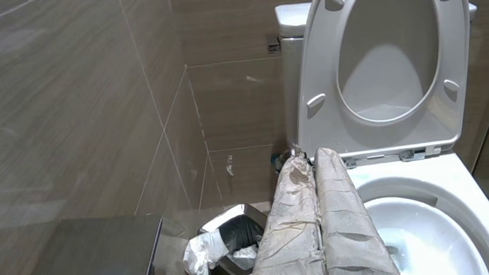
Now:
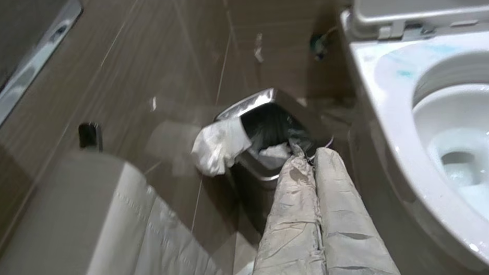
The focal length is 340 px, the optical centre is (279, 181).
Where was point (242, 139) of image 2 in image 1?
[221, 247]
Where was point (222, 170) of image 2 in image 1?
[206, 273]
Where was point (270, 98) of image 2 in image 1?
[241, 212]
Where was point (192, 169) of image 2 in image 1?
[183, 273]
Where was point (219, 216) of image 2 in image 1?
out of view
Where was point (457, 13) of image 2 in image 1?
[368, 152]
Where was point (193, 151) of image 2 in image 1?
[184, 259]
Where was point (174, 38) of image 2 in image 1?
[171, 178]
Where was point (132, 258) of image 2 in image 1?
out of view
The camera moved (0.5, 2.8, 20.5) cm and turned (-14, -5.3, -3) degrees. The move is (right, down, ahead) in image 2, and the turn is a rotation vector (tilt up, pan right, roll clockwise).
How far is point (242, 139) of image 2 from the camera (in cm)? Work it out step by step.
Same point in image 1: (221, 247)
Lens distortion: small
Without the rotation = (221, 247) rotated by (14, 5.3, 3) degrees = (253, 161)
Disparity in y = 161 − 139 = 22 px
Pixels from centre = 161 − 181 = -20 px
Depth = (focal length × move down − pixels from centre × move ahead) ÷ disparity = (340 × 2.8 − (-20) × 20.5) ÷ 22 = (952 − (-410)) ÷ 22 = 1362 ÷ 22 = 61.9 cm
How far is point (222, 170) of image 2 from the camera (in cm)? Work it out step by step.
Same point in image 1: (206, 273)
Lens distortion: small
Without the rotation = (206, 273) rotated by (14, 5.3, 3) degrees = (238, 184)
Disparity in x = 238 − 222 = 16 px
Pixels from centre = 238 − 279 = -41 px
Depth = (focal length × move right − pixels from centre × move ahead) ÷ disparity = (340 × 0.5 − (-41) × 20.5) ÷ 16 = (170 − (-840.5)) ÷ 16 = 1010.5 ÷ 16 = 63.2 cm
